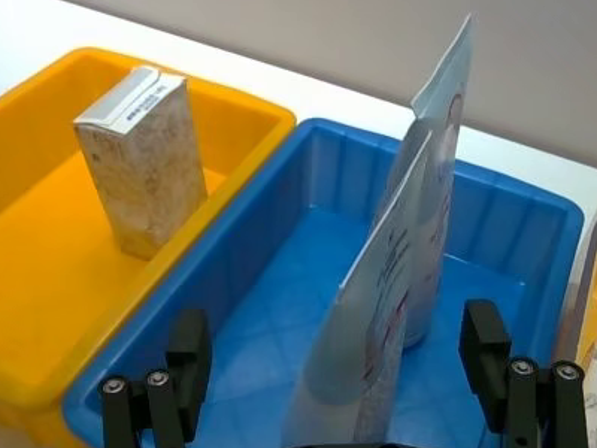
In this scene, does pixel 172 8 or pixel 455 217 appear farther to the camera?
pixel 172 8

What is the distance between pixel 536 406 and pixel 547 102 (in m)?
0.38

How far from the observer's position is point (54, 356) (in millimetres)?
328

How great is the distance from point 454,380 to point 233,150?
211 mm

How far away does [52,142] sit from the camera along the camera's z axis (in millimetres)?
416

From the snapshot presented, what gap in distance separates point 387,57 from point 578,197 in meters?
0.19

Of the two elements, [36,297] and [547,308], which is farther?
[36,297]

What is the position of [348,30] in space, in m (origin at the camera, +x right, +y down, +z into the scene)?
(0.042, -0.163, 0.504)

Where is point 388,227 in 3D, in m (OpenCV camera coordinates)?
(0.025, 0.001, 0.164)

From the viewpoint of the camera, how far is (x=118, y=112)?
1.002ft

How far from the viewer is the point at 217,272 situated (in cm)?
30.5

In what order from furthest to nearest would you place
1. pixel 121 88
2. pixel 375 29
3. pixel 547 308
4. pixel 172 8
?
pixel 172 8 > pixel 375 29 > pixel 121 88 > pixel 547 308

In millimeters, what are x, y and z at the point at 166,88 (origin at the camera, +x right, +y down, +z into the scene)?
(-72, -73, 325)

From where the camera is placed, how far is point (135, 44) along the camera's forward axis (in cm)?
57.7

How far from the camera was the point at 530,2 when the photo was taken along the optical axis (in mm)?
416

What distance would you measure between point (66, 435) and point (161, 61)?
0.38 meters

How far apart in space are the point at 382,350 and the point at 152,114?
18.9cm

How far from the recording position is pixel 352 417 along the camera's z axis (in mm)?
184

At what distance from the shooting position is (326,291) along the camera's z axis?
362mm

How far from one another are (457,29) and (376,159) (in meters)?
0.16

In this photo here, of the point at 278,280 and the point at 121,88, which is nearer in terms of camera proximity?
the point at 121,88

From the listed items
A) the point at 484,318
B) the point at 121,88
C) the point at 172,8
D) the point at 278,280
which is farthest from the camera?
the point at 172,8

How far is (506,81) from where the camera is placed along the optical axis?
0.47 m
